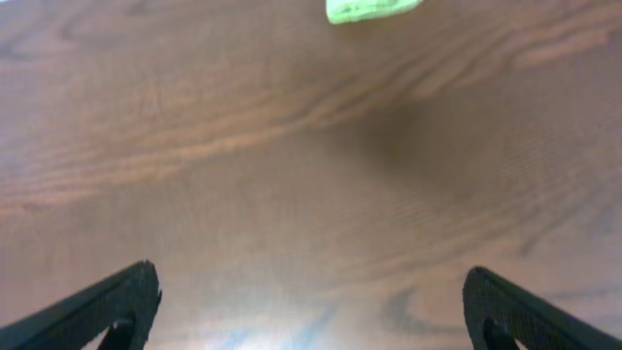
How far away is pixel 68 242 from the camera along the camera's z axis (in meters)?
0.34

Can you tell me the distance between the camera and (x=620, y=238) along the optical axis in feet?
0.90

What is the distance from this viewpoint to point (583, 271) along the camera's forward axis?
271 mm

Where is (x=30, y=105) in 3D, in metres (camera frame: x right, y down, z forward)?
(-0.358, -0.088, 0.403)

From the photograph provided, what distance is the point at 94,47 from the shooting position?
41.6 cm

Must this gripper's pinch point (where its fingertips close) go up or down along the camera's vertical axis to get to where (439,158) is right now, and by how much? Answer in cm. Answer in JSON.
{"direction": "up", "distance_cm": 4.9}

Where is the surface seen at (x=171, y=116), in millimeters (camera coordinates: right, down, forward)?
(-161, -68, 370)

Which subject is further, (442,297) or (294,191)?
(294,191)

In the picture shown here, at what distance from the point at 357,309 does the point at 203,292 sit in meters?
0.15

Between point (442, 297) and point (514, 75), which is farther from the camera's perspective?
point (514, 75)

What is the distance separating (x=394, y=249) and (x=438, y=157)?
4.00 inches

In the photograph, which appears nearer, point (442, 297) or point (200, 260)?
point (442, 297)

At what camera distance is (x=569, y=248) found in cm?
27.7

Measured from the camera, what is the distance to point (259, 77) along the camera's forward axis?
0.37m

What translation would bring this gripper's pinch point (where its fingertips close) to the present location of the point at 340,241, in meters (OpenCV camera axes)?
(0.032, 0.031, 0.210)

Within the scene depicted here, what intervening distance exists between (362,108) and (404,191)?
0.10 metres

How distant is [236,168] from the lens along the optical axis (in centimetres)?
34.0

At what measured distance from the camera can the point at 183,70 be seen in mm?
386

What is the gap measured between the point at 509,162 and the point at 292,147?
21.7 cm

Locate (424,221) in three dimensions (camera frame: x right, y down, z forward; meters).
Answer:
(0.111, 0.045, 0.300)

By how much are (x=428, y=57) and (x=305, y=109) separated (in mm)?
147

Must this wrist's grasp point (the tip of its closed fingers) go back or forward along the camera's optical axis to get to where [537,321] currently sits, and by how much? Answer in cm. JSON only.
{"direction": "back", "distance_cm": 2.9}

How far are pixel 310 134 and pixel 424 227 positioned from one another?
0.484 feet

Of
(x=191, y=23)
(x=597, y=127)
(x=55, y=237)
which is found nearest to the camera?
(x=597, y=127)

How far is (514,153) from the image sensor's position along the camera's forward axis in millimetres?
306

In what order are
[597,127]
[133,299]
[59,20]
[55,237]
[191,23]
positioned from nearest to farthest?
[133,299], [597,127], [55,237], [191,23], [59,20]

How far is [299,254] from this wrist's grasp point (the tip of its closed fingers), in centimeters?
21.7
